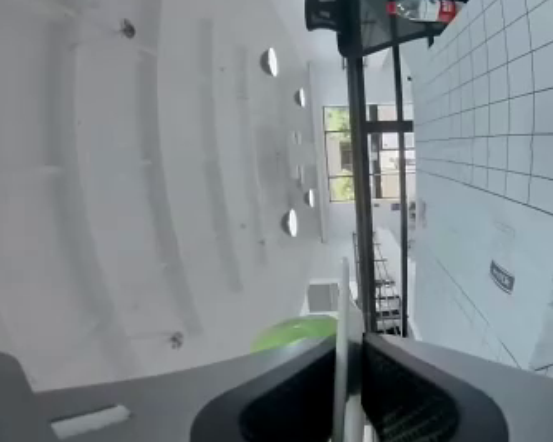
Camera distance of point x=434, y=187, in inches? Around 27.8 in.
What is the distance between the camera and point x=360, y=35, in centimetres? Around 78.3 cm.
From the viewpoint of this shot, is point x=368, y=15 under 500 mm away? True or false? False.
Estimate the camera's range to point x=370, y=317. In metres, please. Around 1.243 m.
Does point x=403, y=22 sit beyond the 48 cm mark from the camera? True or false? True.
